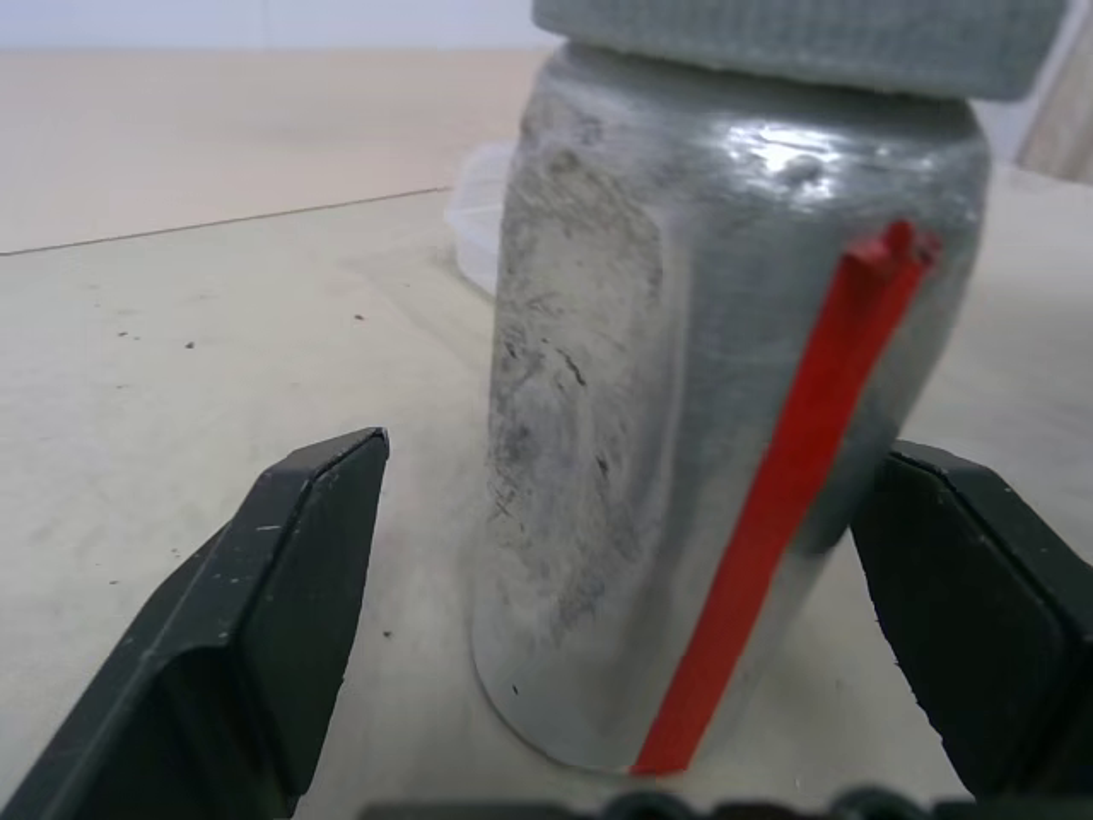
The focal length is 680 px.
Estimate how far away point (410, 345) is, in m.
0.203
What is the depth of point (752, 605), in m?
0.078
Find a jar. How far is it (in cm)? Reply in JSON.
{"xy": [718, 427], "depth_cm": 6.4}
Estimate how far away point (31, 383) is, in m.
0.166
